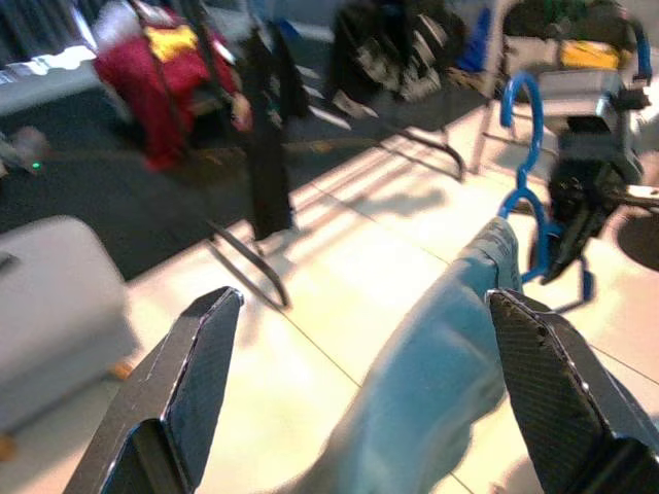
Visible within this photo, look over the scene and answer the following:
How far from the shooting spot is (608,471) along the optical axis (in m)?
0.066

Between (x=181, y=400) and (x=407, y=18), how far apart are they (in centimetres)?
114.3

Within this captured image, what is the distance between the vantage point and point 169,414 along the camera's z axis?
67 millimetres

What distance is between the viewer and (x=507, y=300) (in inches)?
4.03

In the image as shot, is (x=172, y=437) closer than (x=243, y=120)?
Yes

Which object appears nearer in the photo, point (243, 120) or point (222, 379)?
point (222, 379)

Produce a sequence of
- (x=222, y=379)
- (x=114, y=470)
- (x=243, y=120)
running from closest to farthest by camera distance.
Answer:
(x=114, y=470) < (x=222, y=379) < (x=243, y=120)

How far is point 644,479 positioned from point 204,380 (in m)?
0.077

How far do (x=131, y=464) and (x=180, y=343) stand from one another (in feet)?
0.074

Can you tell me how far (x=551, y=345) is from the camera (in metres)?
0.081

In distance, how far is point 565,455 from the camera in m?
0.074

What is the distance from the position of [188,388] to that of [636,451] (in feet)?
0.241

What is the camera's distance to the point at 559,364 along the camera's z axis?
0.255ft

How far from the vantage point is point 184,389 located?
2.88 inches

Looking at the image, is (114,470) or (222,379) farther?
(222,379)

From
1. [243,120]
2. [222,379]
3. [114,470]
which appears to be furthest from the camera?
[243,120]

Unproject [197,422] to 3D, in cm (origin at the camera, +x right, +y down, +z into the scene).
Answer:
(-2.5, 3.3, 7.7)

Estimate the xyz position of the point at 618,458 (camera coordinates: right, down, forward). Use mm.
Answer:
(45, 34, 65)

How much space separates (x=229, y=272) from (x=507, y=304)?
137.4cm

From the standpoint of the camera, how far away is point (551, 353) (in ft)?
0.264

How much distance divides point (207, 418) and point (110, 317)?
38.49 inches

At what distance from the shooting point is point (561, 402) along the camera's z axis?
0.076 m

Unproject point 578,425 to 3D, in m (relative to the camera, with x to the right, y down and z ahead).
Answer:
(0.042, 0.031, 0.071)
